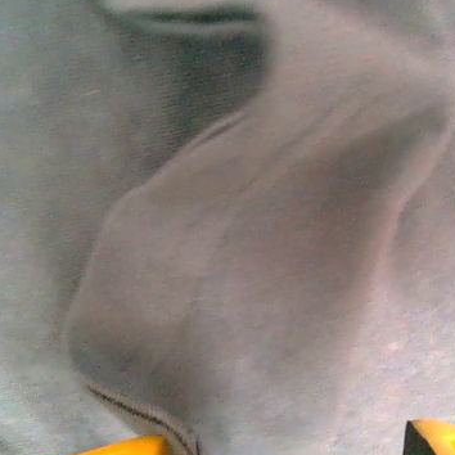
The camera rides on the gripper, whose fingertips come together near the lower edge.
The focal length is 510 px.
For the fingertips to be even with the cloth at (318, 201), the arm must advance 29 mm.
